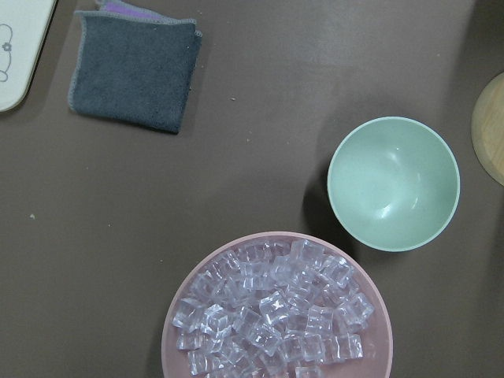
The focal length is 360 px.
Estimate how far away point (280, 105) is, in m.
0.417
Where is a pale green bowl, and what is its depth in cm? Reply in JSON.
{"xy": [394, 177], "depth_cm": 40.8}
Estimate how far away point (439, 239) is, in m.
0.419
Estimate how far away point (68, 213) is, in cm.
40.2
